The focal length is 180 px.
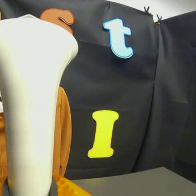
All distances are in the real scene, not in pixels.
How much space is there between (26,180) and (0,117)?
341 mm

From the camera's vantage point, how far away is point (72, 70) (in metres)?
0.910

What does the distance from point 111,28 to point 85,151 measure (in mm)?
801

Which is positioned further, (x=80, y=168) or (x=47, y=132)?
(x=80, y=168)

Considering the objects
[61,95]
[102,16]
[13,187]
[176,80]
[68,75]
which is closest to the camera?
[13,187]

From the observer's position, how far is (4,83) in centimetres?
10.2

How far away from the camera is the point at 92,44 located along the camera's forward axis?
3.090 feet

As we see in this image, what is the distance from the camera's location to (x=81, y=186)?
55.9 centimetres

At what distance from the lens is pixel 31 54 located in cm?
10.7

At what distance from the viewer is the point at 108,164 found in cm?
104.3

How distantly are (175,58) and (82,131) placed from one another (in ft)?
2.605

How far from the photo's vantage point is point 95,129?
38.70 inches

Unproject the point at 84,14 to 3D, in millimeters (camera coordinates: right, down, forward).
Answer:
(-41, -540, 935)

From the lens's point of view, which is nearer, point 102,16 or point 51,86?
point 51,86

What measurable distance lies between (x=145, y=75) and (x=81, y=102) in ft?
1.528

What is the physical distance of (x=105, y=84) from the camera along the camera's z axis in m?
0.991

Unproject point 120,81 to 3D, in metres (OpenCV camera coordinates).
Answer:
(0.134, -0.104, 1.031)

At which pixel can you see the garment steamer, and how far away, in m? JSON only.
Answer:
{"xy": [27, 112], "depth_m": 0.102}
